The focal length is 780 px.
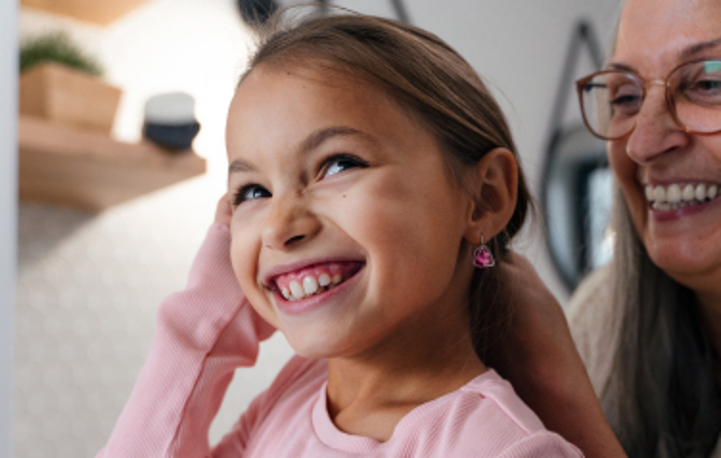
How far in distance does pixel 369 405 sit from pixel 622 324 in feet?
1.34

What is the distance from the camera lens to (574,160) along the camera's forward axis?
84cm

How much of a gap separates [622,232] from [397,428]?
45 cm

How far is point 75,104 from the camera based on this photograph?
84 centimetres

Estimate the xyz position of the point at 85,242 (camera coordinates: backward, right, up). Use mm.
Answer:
(-749, -251, -13)

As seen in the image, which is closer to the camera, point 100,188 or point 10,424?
point 10,424

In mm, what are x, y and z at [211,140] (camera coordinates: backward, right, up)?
(-662, -121, 72)

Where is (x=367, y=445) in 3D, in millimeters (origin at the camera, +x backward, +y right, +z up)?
(-475, 4, -133)

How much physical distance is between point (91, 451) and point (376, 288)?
466mm

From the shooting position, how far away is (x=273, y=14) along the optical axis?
1.82 ft

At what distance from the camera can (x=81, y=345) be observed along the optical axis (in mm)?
720

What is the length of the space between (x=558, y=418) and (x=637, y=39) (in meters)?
0.36

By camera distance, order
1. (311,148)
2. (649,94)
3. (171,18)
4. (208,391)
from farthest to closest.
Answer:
(171,18), (649,94), (208,391), (311,148)

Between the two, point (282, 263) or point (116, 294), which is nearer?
point (282, 263)

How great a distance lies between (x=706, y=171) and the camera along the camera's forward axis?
2.22ft

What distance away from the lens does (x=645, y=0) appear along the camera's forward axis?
70 cm

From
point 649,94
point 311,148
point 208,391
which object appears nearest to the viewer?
point 311,148

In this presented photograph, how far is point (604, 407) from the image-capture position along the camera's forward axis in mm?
800

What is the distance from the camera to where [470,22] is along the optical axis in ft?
2.43

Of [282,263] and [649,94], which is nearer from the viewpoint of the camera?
[282,263]

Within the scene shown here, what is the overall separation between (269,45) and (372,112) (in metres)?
0.11

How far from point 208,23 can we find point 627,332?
0.53 meters

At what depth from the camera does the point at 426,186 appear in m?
0.47
